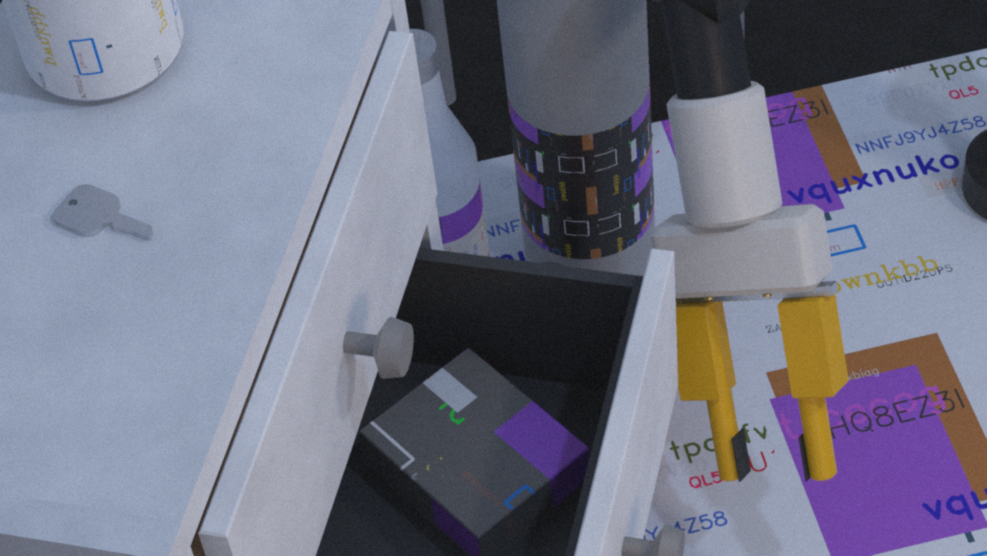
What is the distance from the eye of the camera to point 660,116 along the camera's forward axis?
2826mm

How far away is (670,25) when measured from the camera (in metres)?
1.139

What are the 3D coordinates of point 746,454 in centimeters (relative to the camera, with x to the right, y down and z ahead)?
(14.3, 9.9, 122.0)

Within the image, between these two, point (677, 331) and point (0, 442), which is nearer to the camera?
point (0, 442)

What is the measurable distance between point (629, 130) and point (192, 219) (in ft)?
1.480

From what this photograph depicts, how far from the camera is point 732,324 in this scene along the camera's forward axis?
4.584ft

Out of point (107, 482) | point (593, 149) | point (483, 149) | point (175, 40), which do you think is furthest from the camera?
point (483, 149)

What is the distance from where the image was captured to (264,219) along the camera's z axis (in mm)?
920

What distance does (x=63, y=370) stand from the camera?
2.875 ft

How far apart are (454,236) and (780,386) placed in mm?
226

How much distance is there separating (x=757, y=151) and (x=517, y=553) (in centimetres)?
24.6

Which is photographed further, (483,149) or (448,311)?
(483,149)

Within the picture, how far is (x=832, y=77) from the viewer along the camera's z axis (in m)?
2.846

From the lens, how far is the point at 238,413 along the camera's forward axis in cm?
87.4

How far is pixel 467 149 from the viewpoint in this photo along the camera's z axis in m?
1.312

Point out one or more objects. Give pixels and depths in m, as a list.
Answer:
- key [96, 214]: 0.926 m

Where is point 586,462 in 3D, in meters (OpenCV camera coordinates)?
(0.049, 0.096, 1.124)

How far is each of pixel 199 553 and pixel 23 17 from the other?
0.251m
